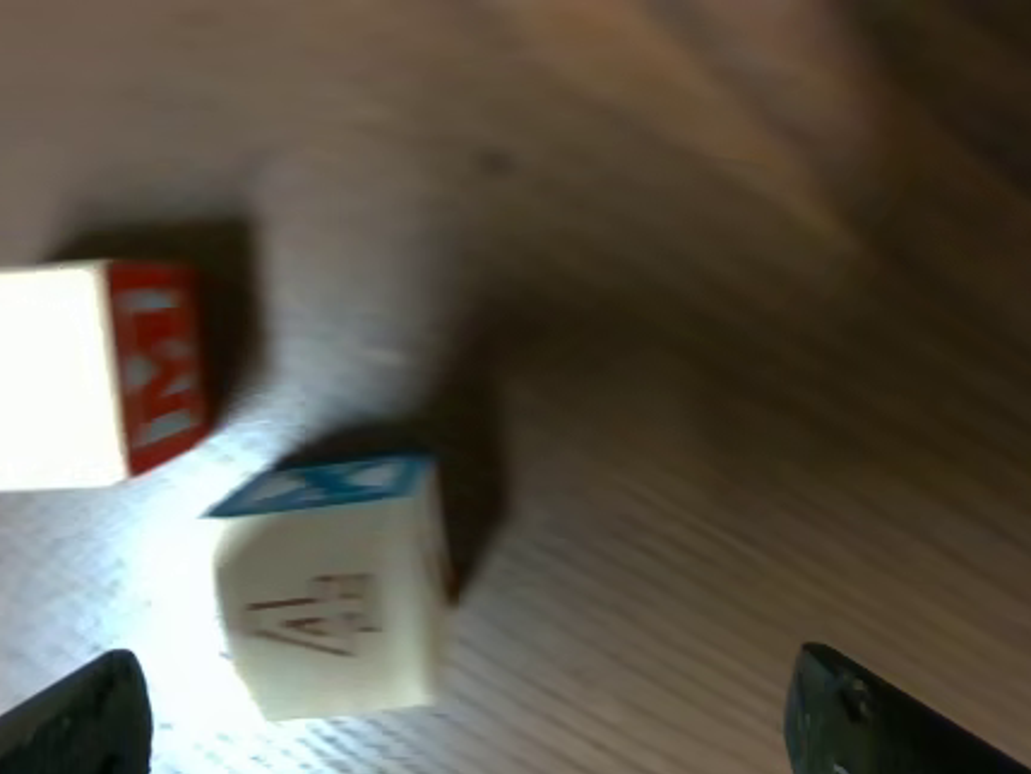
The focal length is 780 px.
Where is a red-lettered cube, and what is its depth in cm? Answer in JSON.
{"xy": [44, 359], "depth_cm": 10.2}
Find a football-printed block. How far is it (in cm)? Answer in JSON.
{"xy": [328, 554], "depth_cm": 10.3}
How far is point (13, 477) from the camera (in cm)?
10.6
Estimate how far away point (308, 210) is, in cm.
12.6
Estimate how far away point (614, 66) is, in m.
0.119
